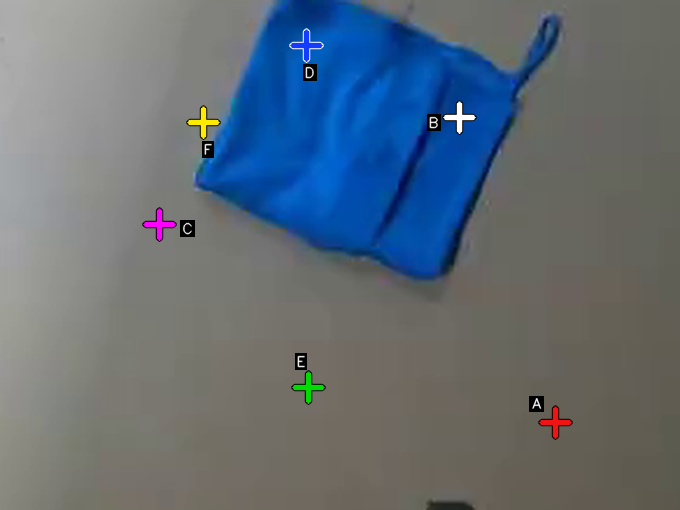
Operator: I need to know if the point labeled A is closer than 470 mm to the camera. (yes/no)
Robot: No
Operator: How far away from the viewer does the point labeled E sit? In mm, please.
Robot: 622 mm
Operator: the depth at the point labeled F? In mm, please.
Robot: 580 mm
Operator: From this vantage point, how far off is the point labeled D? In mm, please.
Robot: 570 mm
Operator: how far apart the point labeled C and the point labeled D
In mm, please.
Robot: 151 mm
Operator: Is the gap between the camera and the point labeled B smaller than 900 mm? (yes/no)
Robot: Yes
